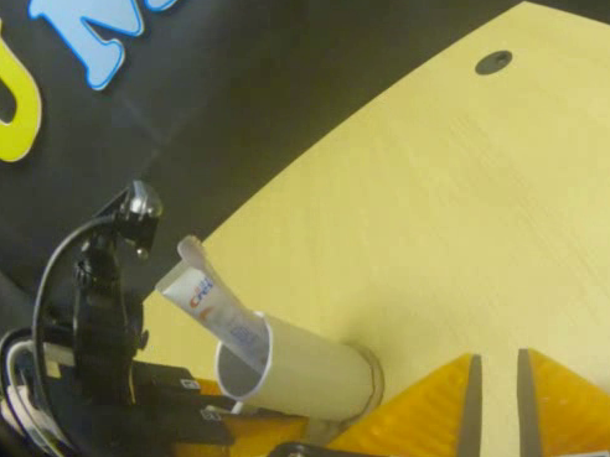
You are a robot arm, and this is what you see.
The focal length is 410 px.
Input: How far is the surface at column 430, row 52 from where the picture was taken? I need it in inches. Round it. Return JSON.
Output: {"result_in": 23}
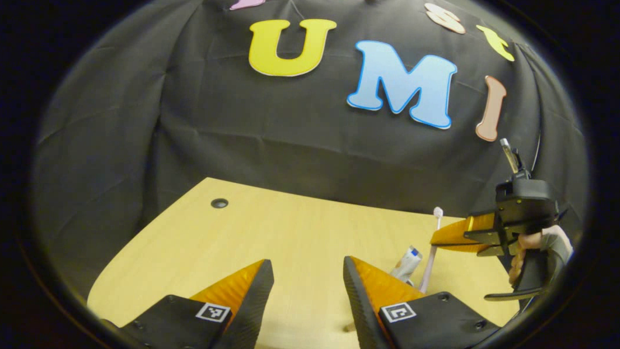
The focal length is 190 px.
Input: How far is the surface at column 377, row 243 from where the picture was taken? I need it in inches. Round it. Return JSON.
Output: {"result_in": 18}
